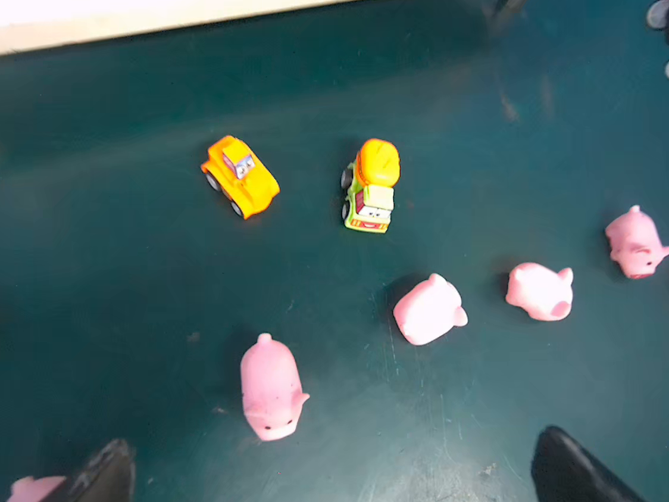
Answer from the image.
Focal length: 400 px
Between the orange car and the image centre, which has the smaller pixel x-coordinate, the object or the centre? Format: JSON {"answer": "the object"}
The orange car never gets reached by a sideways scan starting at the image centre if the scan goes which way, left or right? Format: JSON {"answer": "right"}
